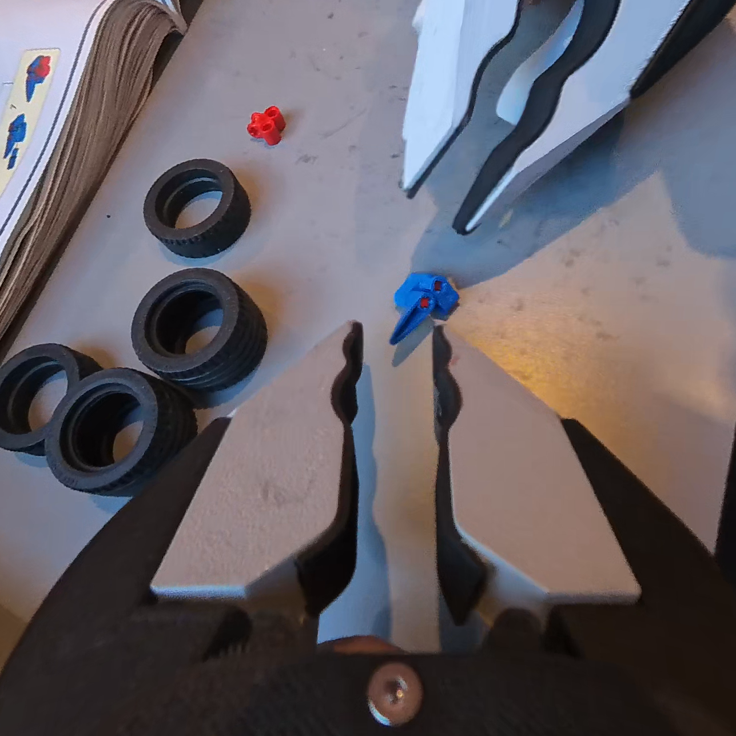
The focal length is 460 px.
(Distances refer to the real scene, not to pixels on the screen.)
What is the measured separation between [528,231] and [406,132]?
6.4 cm

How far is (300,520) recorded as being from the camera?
0.244 feet

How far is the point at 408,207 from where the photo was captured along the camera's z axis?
0.191 meters

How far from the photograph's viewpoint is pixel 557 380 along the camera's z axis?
0.153 m

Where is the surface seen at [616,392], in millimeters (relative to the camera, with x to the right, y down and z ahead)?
(84, 8, 147)

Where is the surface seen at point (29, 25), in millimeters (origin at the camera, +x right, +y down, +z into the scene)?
(-161, -166, 238)

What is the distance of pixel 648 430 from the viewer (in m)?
0.140

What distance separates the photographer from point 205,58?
0.253 m

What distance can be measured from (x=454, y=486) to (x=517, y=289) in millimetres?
110

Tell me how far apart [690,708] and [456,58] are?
14.5 centimetres

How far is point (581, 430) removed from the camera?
8.9 cm

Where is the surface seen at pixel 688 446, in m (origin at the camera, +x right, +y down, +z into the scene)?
(0.101, 0.024, 0.136)

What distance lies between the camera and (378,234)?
19.0 centimetres

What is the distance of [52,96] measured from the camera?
8.75 inches

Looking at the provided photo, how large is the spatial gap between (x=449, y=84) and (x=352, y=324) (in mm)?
72

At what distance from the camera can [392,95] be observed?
214 mm
